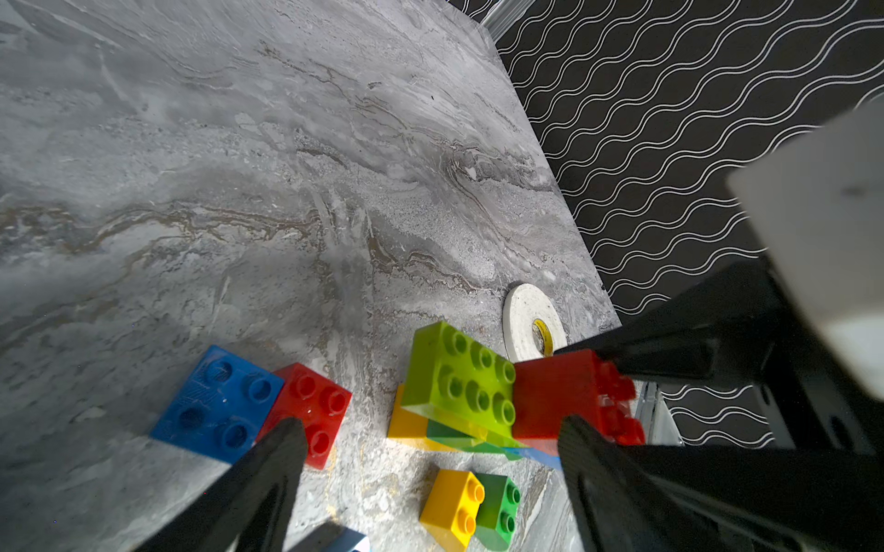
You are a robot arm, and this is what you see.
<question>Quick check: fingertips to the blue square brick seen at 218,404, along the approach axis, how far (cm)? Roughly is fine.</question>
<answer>Something like 2 centimeters.</answer>
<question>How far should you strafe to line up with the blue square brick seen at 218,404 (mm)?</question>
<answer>Something like 81 millimeters left.</answer>
